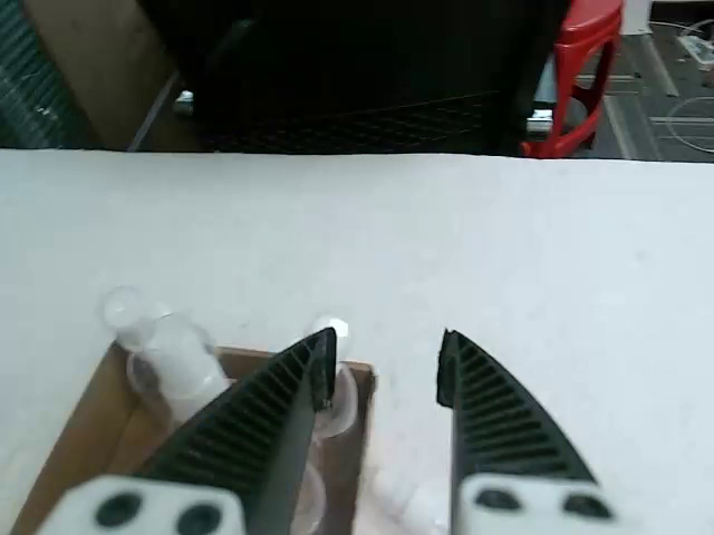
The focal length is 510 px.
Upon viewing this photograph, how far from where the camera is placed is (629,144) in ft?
4.661

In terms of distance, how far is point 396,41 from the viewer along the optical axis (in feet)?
1.655

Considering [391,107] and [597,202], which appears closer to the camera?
[597,202]

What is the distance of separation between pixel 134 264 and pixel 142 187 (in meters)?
0.090

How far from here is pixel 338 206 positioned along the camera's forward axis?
0.420m

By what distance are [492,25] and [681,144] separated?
1224 millimetres

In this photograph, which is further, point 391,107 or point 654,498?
point 391,107

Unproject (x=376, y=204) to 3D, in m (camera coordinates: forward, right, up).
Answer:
(0.418, 0.021, 0.048)

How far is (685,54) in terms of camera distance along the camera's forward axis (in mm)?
1683

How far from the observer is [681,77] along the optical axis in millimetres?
1611

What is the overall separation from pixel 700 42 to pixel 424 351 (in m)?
1.945

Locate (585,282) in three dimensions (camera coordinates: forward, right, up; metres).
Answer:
(0.356, 0.164, -0.014)

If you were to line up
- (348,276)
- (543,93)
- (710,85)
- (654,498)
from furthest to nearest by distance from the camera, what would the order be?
(710,85) → (543,93) → (348,276) → (654,498)

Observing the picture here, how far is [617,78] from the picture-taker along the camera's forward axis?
1627 millimetres

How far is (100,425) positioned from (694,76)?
6.334ft

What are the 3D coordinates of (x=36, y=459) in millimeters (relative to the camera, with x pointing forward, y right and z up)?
(312, -194, -122)

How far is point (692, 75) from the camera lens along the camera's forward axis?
63.55 inches

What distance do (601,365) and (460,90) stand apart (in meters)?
0.338

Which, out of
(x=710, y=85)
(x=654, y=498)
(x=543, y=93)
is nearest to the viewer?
(x=654, y=498)

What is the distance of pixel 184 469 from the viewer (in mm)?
84

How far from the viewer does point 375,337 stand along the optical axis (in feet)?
1.123

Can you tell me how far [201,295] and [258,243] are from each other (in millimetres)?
61

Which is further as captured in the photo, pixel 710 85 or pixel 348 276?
pixel 710 85
